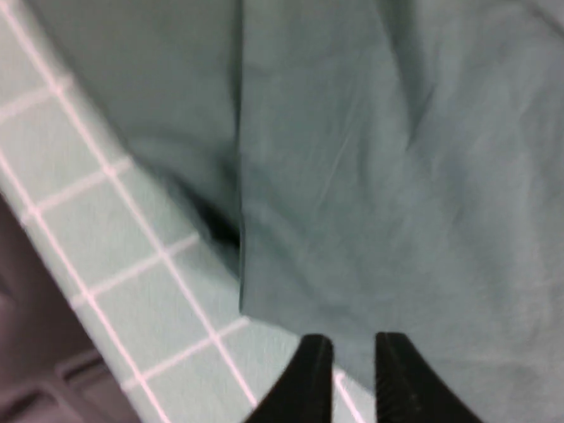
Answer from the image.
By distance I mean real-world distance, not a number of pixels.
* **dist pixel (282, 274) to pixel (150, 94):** 4 inches
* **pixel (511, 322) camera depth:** 11 inches
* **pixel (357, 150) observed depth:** 11 inches
